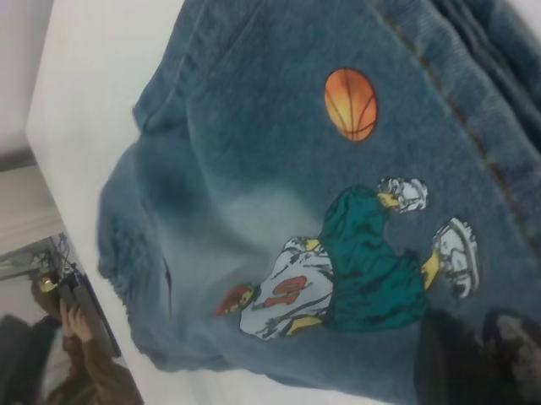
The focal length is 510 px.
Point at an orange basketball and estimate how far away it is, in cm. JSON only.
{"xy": [351, 103], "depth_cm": 18.6}
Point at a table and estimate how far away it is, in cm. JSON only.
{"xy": [80, 101], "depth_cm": 48.6}
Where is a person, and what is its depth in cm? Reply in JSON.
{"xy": [80, 363], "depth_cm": 170.4}
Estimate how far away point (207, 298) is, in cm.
27.6
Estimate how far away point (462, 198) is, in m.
0.16
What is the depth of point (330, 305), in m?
0.22
